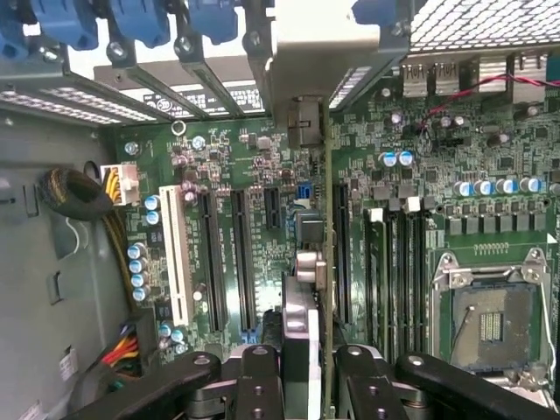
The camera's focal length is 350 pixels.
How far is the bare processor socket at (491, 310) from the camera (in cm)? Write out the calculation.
True span ≈ 7.2 cm
Edge pixels: (431, 313), (548, 308)
Span in the image = √((548 − 431)² + (313 − 308)²) = 117 px
Depth = focal length × true span / span in the image = 350 × 7.2 / 117 = 21.5 cm
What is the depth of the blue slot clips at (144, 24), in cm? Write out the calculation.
True span ≈ 1.3 cm
Edge pixels: (117, 24), (169, 24)
Span in the image = 169 − 117 = 52 px
Depth = focal length × true span / span in the image = 350 × 1.3 / 52 = 8.8 cm
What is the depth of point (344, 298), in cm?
21.6
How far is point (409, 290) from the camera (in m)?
0.218
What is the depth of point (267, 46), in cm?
10.2
